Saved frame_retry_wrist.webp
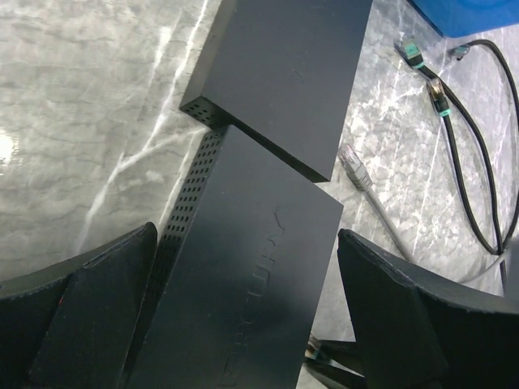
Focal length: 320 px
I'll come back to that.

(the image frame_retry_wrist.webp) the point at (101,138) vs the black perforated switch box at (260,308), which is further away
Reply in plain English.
For the point at (101,138) versus the black perforated switch box at (260,308), the deeper object is the black perforated switch box at (260,308).
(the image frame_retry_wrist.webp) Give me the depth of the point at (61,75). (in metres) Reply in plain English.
The camera depth at the point at (61,75) is 0.132 meters.
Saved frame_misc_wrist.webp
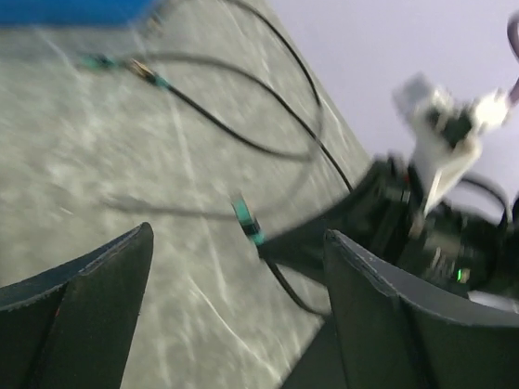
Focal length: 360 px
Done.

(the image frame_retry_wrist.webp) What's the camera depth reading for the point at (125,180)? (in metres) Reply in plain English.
The estimated depth of the point at (125,180) from the camera is 0.147 meters.
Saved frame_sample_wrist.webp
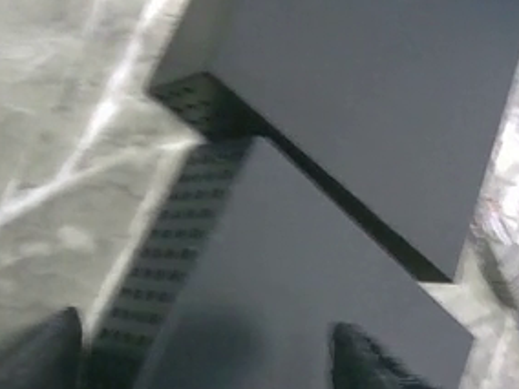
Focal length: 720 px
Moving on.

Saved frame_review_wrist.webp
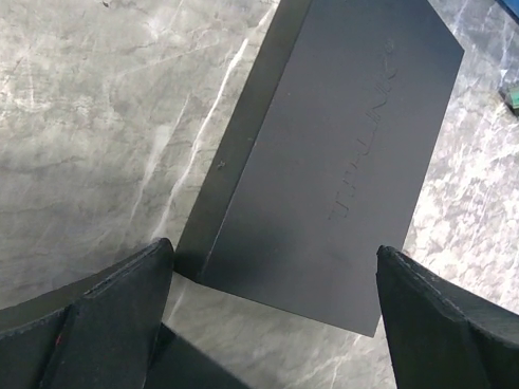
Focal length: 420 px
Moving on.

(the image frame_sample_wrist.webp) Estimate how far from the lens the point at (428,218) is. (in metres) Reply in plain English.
From where the picture was taken, the point at (428,218) is about 0.195 meters away.
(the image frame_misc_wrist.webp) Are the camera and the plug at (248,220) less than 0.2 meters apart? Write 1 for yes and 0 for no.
0
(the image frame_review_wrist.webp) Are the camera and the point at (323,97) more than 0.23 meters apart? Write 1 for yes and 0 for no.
0
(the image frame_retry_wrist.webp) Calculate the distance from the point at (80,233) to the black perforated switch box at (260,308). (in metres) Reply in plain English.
The direct distance between the point at (80,233) and the black perforated switch box at (260,308) works out to 0.092 meters.
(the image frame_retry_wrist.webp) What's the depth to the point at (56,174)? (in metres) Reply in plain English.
The camera depth at the point at (56,174) is 0.130 meters.
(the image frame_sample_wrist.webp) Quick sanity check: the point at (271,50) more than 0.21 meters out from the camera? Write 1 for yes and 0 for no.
0
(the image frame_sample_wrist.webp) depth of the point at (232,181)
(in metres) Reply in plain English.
The point at (232,181) is at a depth of 0.152 meters.
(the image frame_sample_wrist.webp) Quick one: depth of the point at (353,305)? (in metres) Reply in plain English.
The point at (353,305) has a depth from the camera of 0.173 meters.
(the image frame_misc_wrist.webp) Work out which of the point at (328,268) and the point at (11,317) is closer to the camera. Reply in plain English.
Of the point at (328,268) and the point at (11,317), the camera is closer to the point at (11,317).
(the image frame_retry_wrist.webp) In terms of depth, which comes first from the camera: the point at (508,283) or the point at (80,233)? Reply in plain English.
Between the point at (508,283) and the point at (80,233), the one that comes first in depth is the point at (80,233).
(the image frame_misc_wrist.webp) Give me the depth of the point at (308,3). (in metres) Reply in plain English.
Along the camera's viewing axis, the point at (308,3) is 0.733 meters out.
